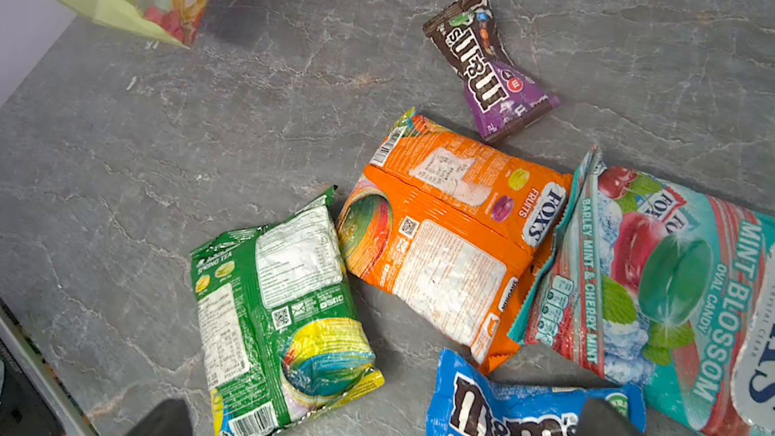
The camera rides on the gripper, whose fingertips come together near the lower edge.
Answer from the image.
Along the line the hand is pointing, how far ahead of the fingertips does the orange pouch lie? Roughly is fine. 19 cm or so.
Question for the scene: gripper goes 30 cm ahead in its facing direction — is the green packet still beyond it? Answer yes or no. no
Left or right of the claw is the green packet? The answer is left.
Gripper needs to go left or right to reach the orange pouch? Hmm, right.
